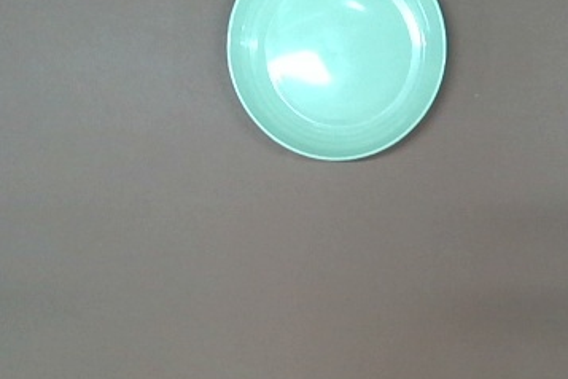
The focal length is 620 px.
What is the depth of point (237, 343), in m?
0.639
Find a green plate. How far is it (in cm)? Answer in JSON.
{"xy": [334, 27], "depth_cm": 57.3}
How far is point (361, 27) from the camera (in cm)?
57.3
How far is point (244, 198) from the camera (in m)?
0.610
